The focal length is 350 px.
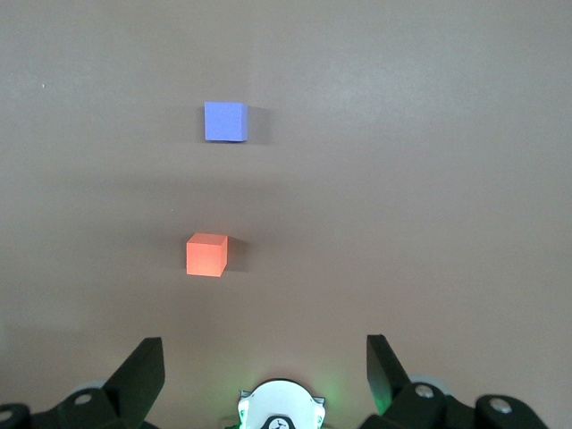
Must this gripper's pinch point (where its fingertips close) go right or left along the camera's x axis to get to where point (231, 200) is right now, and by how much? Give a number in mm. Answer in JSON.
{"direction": "left", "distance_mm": 95}

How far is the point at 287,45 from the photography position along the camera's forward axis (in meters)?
0.577

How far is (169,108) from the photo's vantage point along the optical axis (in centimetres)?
61.4

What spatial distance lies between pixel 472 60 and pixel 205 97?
1.494 feet

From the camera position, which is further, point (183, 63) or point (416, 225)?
point (416, 225)

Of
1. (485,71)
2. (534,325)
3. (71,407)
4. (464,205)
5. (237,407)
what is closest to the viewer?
(71,407)

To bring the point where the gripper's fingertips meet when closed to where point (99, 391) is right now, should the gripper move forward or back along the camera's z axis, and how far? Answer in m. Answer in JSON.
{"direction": "back", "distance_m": 0.057}

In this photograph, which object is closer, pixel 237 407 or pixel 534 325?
pixel 534 325

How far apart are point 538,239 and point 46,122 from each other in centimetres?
93.6

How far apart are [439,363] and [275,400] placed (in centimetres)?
34.6

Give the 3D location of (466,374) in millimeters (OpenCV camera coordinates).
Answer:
(373, 332, 715)

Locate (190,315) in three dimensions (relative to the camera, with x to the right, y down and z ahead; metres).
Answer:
(-0.202, 0.207, 0.715)

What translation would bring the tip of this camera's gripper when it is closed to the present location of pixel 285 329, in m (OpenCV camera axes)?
(0.005, 0.174, 0.547)

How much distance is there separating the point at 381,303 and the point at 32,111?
750 millimetres

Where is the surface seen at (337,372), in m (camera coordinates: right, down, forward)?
(0.104, 0.331, 0.730)

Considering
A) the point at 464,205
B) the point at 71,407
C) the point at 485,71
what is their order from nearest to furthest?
the point at 71,407, the point at 485,71, the point at 464,205

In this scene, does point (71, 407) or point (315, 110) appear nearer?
point (71, 407)

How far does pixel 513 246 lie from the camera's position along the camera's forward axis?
0.642 meters

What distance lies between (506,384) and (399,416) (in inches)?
31.99

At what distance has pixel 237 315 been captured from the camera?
70.9 centimetres

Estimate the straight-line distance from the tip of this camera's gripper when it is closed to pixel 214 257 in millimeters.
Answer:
471

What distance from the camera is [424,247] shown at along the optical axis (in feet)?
2.139

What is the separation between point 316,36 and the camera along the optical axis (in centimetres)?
57.1

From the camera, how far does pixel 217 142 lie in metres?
0.625

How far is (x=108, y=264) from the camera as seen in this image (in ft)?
2.284

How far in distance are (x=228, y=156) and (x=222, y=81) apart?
5.09 inches

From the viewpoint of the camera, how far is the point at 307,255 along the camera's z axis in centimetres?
66.8
